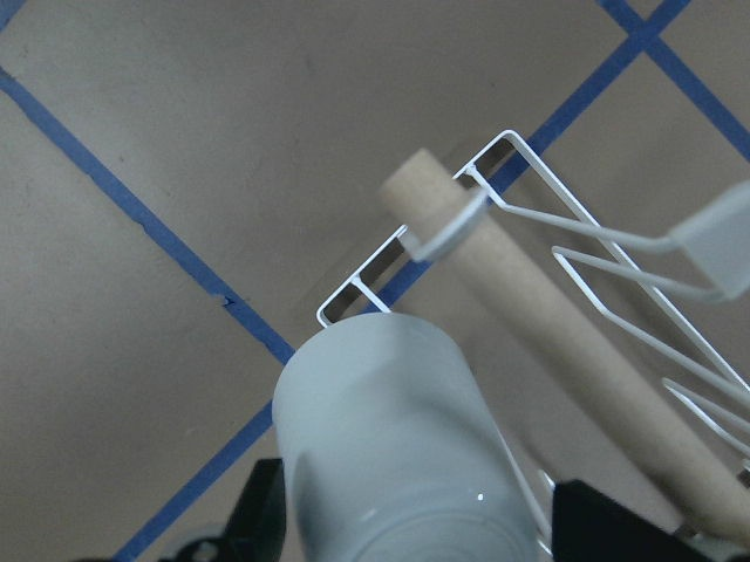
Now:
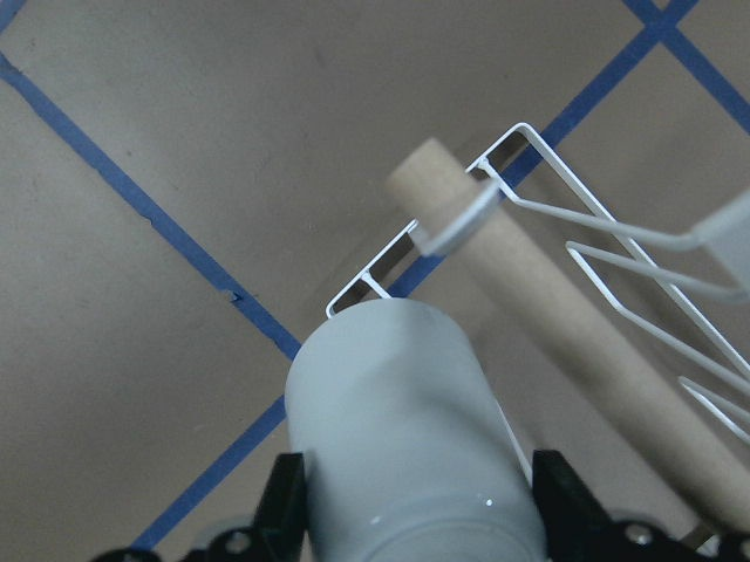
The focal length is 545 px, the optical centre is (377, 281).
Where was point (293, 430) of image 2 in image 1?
[282, 434]
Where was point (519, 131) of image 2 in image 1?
[506, 138]
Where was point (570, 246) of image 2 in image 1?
[555, 251]
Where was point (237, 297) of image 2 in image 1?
[228, 302]
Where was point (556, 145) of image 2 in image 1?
[542, 152]
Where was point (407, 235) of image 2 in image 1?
[396, 241]
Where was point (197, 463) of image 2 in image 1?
[189, 465]
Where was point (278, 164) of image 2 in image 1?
[269, 170]
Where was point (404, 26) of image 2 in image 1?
[393, 35]
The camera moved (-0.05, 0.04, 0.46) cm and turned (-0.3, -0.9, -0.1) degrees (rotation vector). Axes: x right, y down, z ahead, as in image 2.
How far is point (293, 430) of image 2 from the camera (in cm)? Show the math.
Match in image 1: (282, 434)
Lens distortion: small
Corrected for the turn = (282, 434) rotated by (0.3, 0.9, 0.1) degrees = (291, 430)
Parallax in x = 291 - 293 = -2 px, too small to triangulate
Depth ≈ 16.9 cm
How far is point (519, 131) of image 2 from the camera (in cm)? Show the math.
Match in image 1: (506, 138)
Lens distortion: small
Corrected for the turn = (506, 138) rotated by (0.3, 0.9, 0.1) degrees = (516, 135)
Parallax in y = 135 - 131 = 4 px, too small to triangulate
Depth ≈ 26.5 cm
